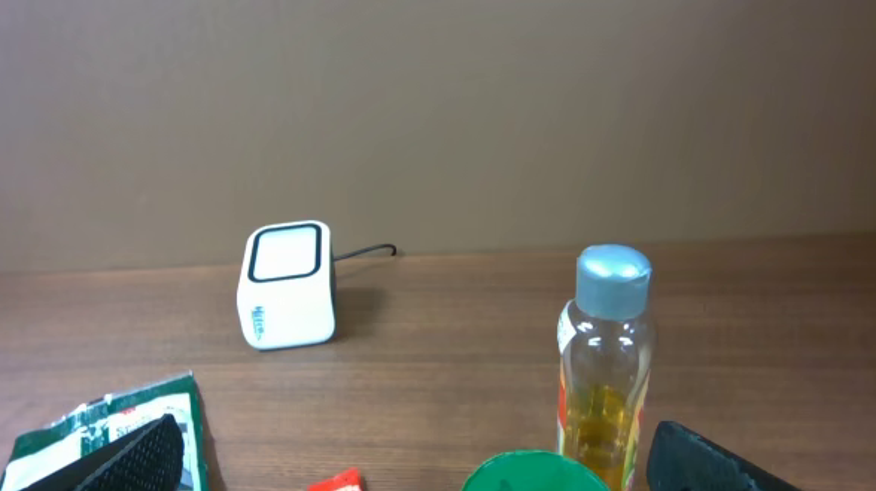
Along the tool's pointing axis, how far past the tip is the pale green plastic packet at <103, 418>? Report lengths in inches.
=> The pale green plastic packet at <103, 418>: 9.0in.
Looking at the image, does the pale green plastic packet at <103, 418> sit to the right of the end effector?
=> No.
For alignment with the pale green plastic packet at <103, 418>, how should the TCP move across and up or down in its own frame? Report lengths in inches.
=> It's 10.0in to the left and 7.9in down.
